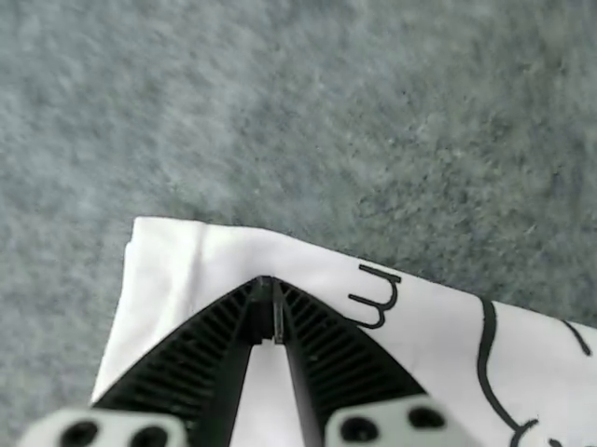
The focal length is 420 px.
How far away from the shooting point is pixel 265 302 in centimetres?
11.4

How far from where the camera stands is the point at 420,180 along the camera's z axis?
11.5 centimetres

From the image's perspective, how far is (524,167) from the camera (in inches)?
4.52

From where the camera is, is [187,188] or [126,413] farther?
[187,188]

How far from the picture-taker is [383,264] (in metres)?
0.119

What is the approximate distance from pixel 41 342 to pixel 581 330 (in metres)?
0.154

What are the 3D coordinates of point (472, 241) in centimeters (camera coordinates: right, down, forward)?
(5.1, 0.7, 11.8)

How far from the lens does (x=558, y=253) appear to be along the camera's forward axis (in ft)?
0.390

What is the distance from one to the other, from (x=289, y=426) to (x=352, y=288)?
47mm

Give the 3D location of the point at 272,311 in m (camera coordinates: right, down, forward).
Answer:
(-0.004, 0.025, 0.115)

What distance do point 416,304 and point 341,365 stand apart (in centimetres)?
3.9

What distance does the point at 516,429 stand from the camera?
0.125m

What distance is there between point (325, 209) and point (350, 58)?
0.040 meters

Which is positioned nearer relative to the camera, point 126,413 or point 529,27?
point 126,413

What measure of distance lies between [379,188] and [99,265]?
80 mm

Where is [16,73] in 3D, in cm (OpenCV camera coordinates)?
(-7.0, -3.8, 11.1)

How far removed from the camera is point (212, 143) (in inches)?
4.42

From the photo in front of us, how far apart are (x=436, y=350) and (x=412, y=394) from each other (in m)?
0.044

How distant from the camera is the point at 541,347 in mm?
121

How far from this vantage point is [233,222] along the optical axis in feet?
0.380
